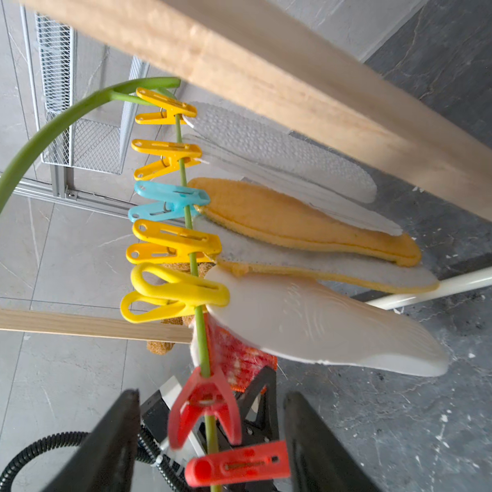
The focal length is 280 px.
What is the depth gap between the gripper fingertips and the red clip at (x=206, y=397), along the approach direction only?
1.2 inches
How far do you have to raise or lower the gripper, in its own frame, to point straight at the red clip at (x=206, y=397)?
down: 1.5 inches
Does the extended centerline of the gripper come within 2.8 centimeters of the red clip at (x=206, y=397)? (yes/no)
no
